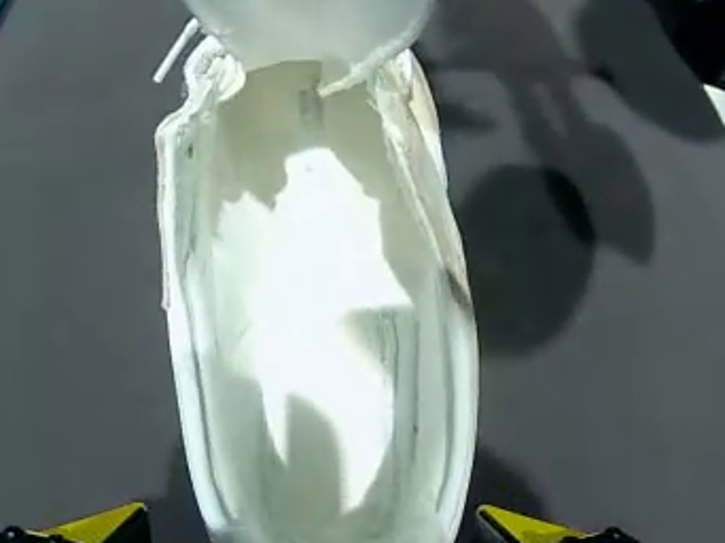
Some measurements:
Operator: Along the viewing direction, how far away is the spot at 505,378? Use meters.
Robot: 0.196 m
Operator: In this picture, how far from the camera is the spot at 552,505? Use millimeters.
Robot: 179 mm
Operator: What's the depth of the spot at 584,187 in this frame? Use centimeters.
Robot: 23.3 cm
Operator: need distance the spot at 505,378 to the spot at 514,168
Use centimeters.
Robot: 11.2 cm
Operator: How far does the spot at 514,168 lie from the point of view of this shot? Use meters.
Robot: 0.231 m
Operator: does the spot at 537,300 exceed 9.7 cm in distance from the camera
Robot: Yes
